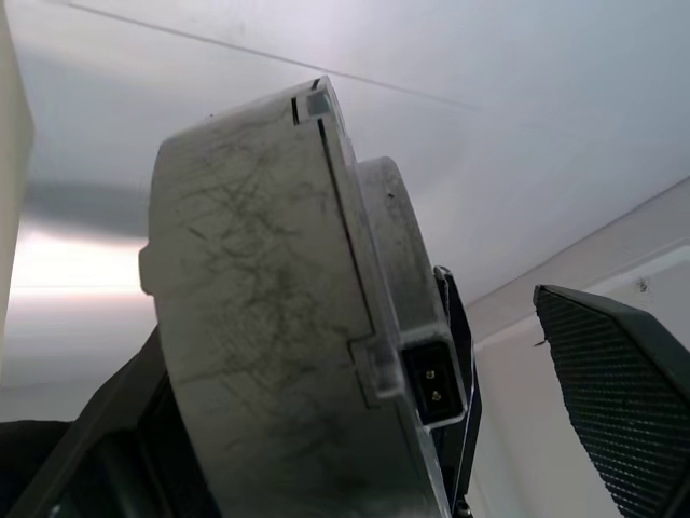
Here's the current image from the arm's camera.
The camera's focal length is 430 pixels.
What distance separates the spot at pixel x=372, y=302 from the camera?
About 61 millimeters.
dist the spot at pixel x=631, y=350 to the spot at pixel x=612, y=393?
8 millimeters
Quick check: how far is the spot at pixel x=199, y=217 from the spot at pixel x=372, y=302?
They're about 29 millimeters apart.
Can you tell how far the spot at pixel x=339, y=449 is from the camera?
The camera is 59 millimeters from the spot at pixel x=339, y=449.
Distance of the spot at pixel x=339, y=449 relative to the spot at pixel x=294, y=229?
It comes to 32 millimeters.
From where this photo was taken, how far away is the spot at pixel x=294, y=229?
About 63 millimeters from the camera.
